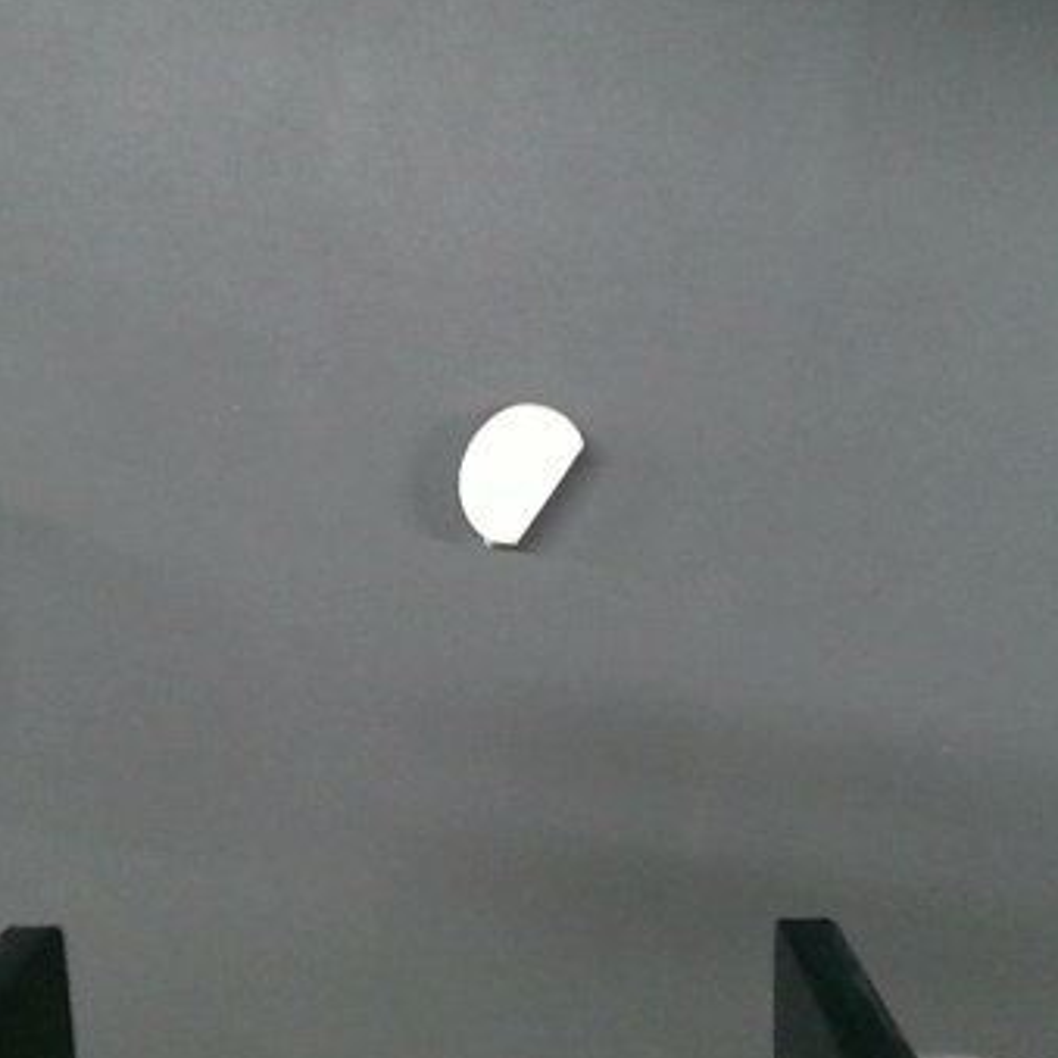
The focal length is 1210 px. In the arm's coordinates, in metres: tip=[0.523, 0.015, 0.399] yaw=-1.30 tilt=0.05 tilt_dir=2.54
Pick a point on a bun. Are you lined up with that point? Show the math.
Bun: pixel (513, 472)
Where the gripper would land: (515, 572)
Error right in the picture ≈ 0.000 m
Error up in the picture ≈ 0.050 m
Picture right, in the arm's axes = (cos(yaw), sin(yaw)) = (cos(-1.30), sin(-1.30)) = (0.267, -0.964)
Picture up, in the arm's axes = (-sin(yaw), cos(yaw)) = (0.964, 0.267)
Move = error right × picture right + error up × picture up = 0.000 × (0.267, -0.964) + 0.050 × (0.964, 0.267) = (0.048, 0.013) m
Goal = tip + move = (0.523, 0.015) + (0.048, 0.013) = (0.571, 0.028) m
Distance to move = √(0.048² + 0.013²) = 0.050 m
Lined up (within 0.02 m)? 0.050 ≥ 0.02, so no
